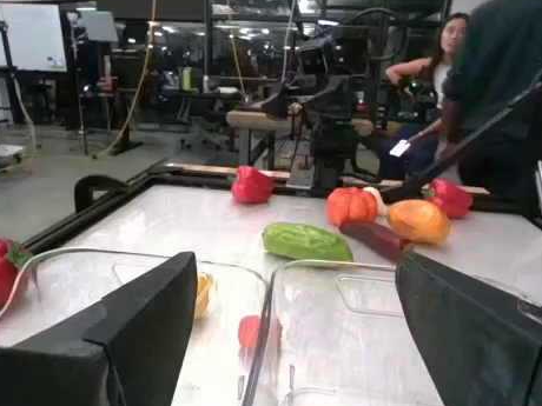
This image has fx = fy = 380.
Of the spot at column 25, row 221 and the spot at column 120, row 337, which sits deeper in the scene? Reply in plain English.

Looking at the spot at column 25, row 221 and the spot at column 120, row 337, the one further back is the spot at column 25, row 221.

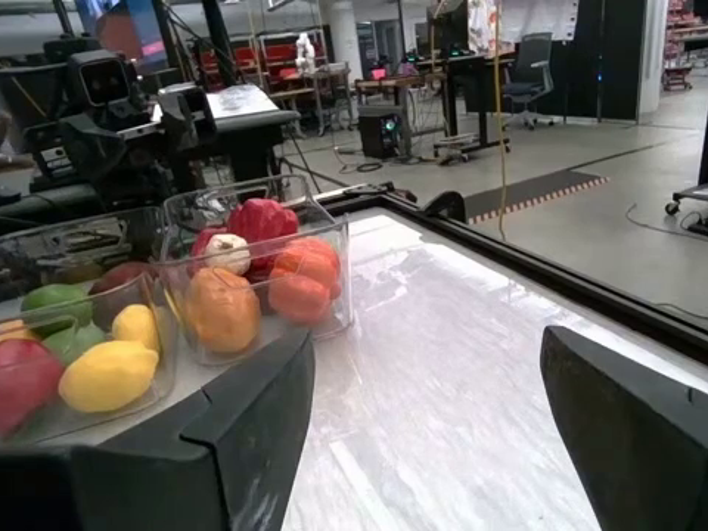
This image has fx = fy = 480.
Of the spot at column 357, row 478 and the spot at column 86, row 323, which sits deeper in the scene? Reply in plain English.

Looking at the spot at column 357, row 478 and the spot at column 86, row 323, the one further back is the spot at column 86, row 323.

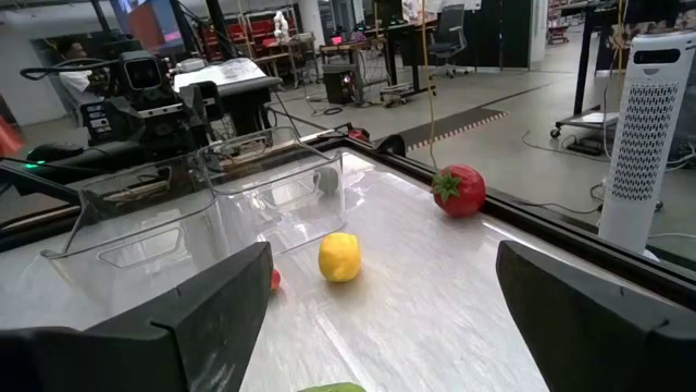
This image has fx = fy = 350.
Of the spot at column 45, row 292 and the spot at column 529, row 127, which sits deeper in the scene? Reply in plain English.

Looking at the spot at column 45, row 292 and the spot at column 529, row 127, the one further back is the spot at column 529, row 127.

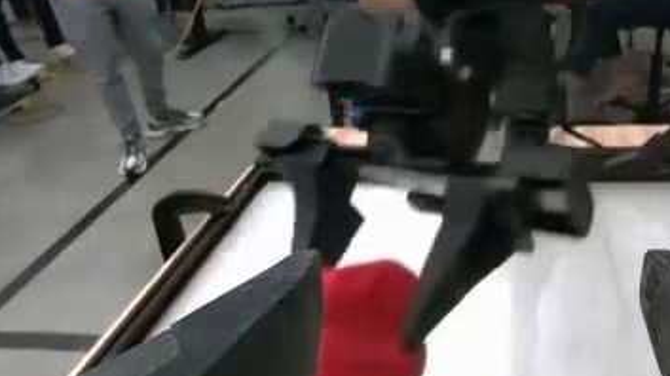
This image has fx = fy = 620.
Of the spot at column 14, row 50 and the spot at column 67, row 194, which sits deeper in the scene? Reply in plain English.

Looking at the spot at column 14, row 50 and the spot at column 67, row 194, the one further back is the spot at column 14, row 50.

